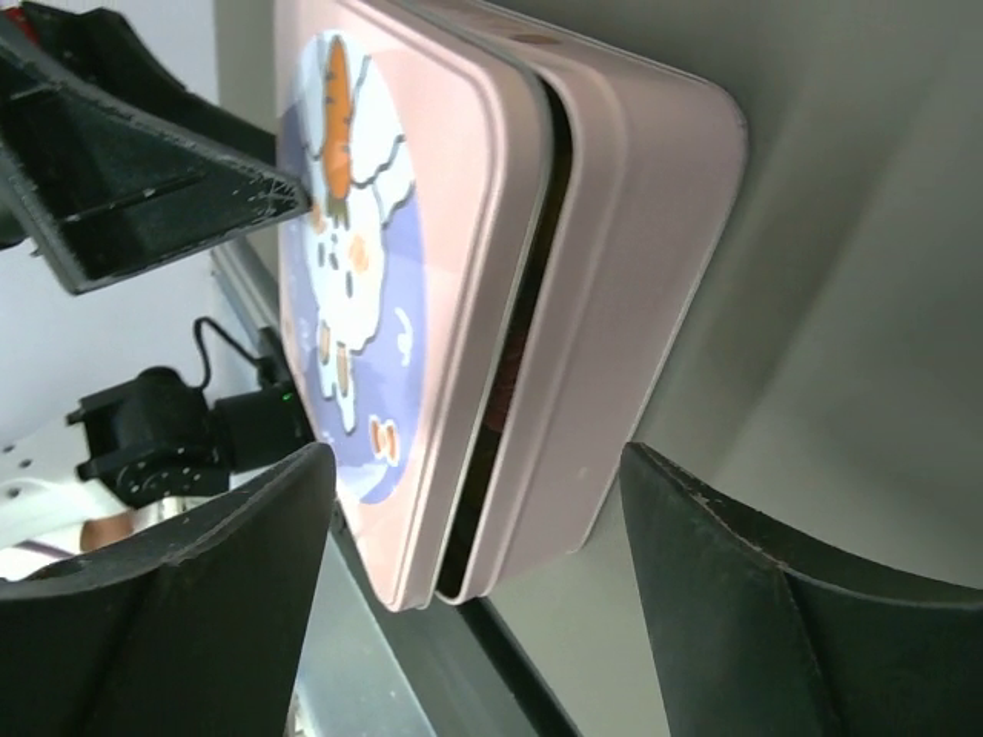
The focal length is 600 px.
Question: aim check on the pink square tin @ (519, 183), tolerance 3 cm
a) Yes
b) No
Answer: b

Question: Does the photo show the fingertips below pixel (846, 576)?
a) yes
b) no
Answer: b

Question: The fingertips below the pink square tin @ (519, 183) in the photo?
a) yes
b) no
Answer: a

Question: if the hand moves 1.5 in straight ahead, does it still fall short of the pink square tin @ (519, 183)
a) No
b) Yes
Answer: a

